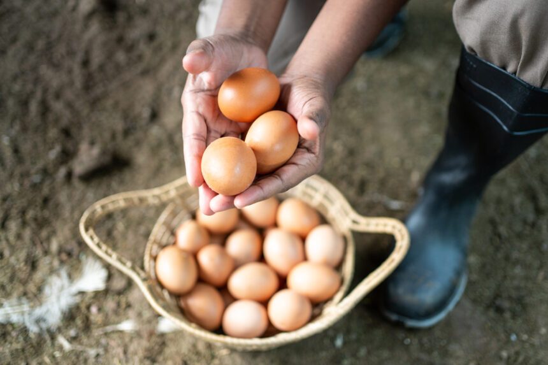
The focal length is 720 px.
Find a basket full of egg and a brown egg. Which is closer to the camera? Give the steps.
Basket full of egg: at (253, 242), depth ≈ 83.1 cm
Brown egg: at (273, 140), depth ≈ 69.6 cm
Depths: 69.6 < 83.1
Closer: brown egg
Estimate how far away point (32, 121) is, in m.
0.979
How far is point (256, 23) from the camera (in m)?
0.794
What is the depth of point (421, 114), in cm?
106.4
